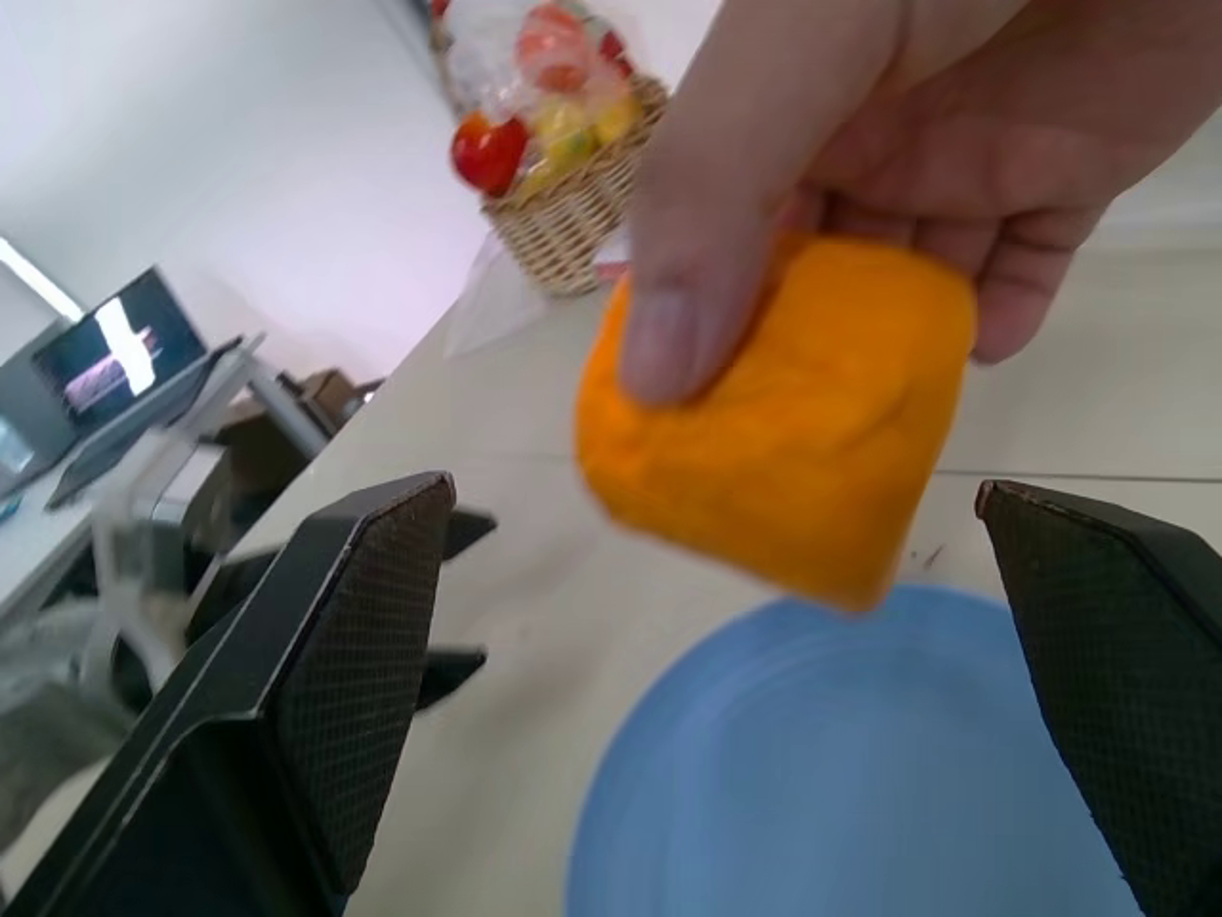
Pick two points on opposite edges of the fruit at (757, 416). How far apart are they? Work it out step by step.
Actual size ≈ 5.6 cm
Edges: (703, 555), (829, 237)
Size in the image = √((829 − 703)² + (555 − 237)²) = 342 px
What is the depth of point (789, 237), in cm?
12.5
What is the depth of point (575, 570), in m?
0.396
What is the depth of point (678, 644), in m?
0.326
